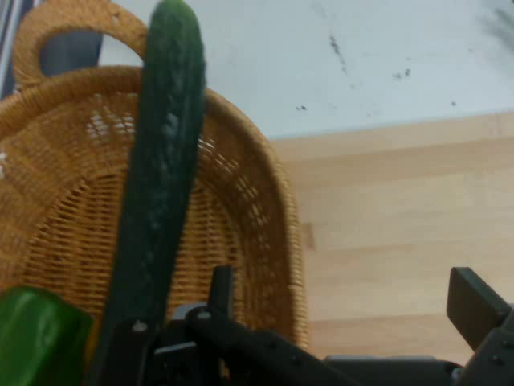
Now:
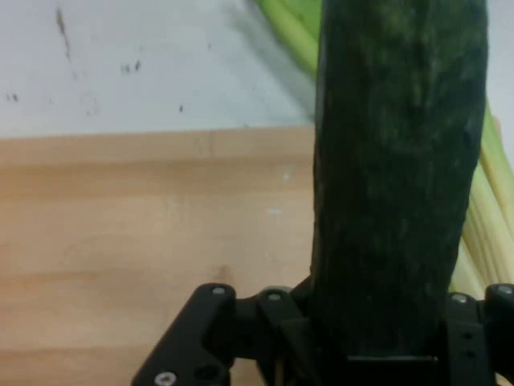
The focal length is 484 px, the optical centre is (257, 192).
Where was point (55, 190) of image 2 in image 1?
[358, 175]
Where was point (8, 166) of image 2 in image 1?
[313, 159]
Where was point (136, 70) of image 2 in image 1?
[407, 76]
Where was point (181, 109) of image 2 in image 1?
[453, 104]
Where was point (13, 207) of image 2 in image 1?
[322, 192]
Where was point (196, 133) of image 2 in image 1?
[481, 117]
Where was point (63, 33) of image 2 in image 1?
[337, 53]
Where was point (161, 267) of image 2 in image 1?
[472, 237]
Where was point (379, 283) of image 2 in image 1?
moved
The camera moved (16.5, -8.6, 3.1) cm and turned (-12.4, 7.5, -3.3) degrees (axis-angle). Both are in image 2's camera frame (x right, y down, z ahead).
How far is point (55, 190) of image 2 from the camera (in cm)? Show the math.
Match in image 1: (358, 175)
Lens distortion: small
With the camera's turn undone = (358, 175) rotated by (12.4, -7.5, 3.3) degrees = (299, 73)
Shift in x = 299 − 55 = 244 px
Pixels from centre = 299 − 257 = 42 px
Depth = (focal length × move right − pixels from centre × move ahead) / shift = (484 × 16.5 − 42 × 3.1) / 244 = (7986 − 130.2) / 244 = 7855.8 / 244 = 32.2 cm
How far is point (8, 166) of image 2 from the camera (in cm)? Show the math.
Match in image 1: (313, 159)
Lens distortion: small
With the camera's turn undone = (313, 159) rotated by (12.4, -7.5, 3.3) degrees = (255, 53)
Shift in x = 255 − 8 = 247 px
Pixels from centre = 255 − 257 = -2 px
Depth = (focal length × move right − pixels from centre × move ahead) / shift = (484 × 16.5 − (-2) × 3.1) / 247 = (7986 − (-6.2)) / 247 = 7992.2 / 247 = 32.4 cm
